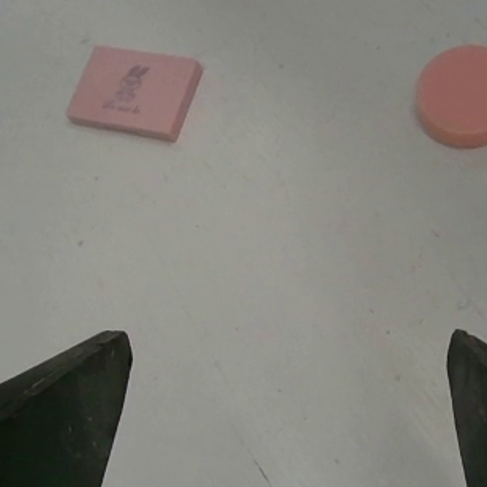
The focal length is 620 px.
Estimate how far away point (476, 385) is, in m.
0.126
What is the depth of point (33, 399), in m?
0.100
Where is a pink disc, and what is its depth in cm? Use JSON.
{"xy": [468, 97], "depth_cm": 32.6}
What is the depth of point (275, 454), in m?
0.305
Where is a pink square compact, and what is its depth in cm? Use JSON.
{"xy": [135, 92], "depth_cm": 37.6}
